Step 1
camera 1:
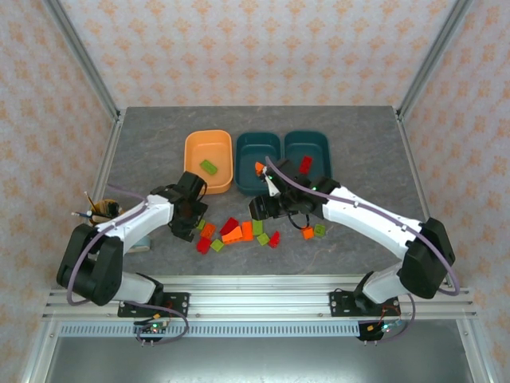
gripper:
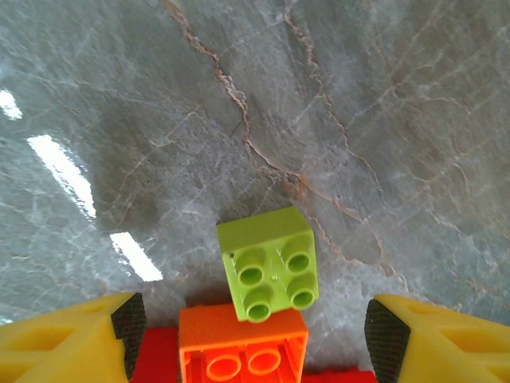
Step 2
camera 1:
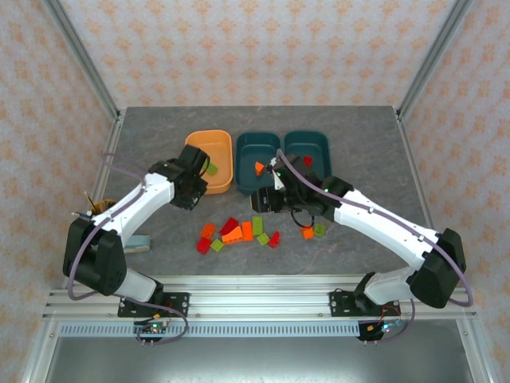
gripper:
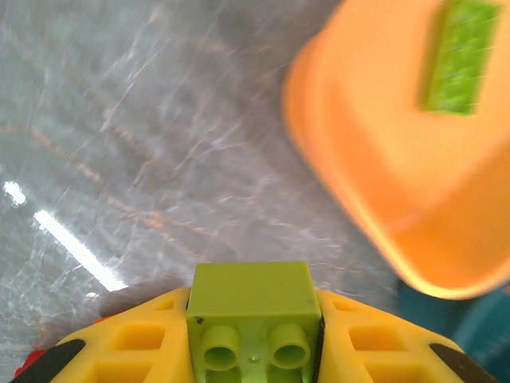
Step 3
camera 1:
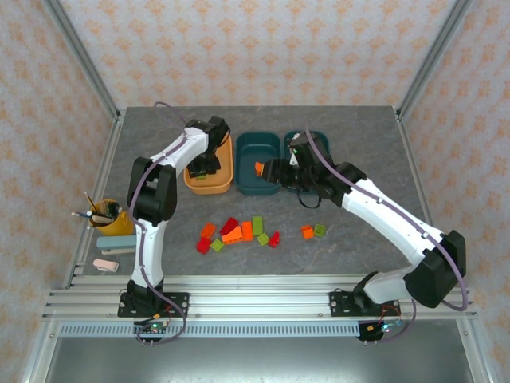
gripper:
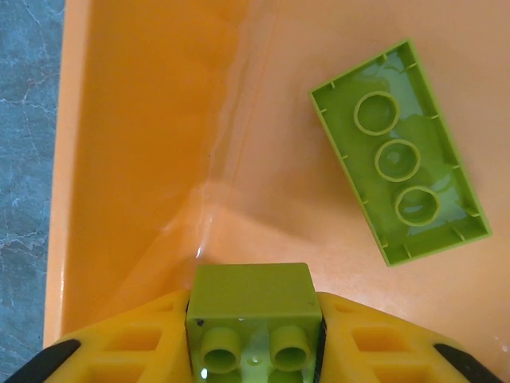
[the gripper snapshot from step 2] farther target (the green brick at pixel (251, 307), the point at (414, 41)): point at (414, 41)
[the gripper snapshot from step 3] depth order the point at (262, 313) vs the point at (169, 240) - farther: point at (169, 240)
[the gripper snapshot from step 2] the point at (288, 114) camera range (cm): 16.7
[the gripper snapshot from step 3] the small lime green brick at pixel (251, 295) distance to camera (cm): 7.7
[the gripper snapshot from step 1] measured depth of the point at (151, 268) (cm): 12.0
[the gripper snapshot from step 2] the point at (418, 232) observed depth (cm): 20.9
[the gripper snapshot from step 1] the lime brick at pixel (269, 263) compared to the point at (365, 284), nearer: lime brick at pixel (269, 263)
